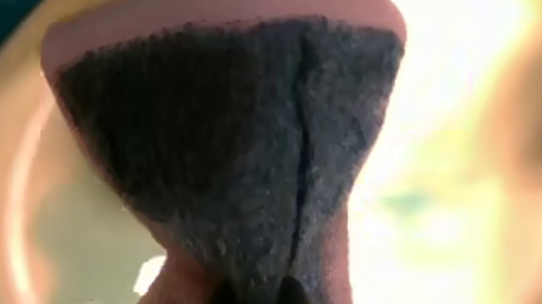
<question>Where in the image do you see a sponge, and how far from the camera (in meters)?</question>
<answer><225, 127>, 0.09 meters</answer>
